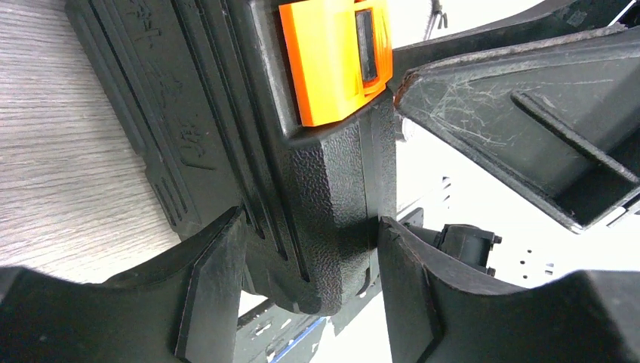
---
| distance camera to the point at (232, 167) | 132 mm |
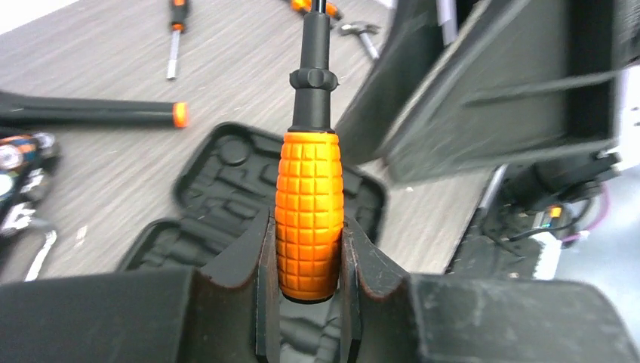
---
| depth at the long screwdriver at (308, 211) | 115 mm |
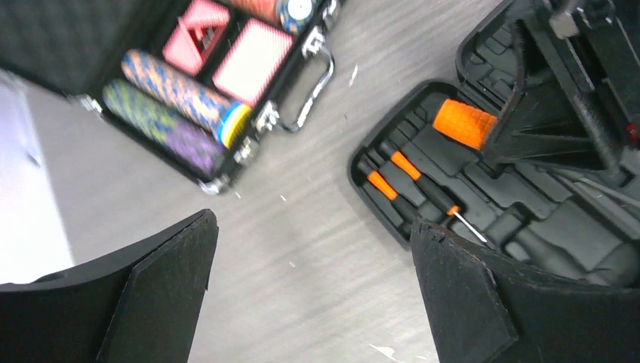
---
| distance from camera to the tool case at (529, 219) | 296 mm |
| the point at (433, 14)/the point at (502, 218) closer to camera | the point at (502, 218) |
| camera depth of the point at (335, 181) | 357 mm |
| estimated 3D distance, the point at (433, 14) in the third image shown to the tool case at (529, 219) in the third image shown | 239 mm |
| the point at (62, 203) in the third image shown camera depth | 435 mm |
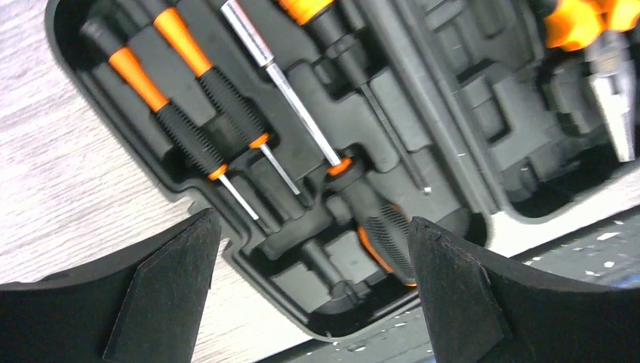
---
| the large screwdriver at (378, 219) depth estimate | 191 mm |
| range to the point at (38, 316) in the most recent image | 53 mm |
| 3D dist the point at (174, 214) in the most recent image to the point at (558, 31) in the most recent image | 251 mm |
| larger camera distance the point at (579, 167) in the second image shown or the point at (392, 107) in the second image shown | the point at (579, 167) in the second image shown |
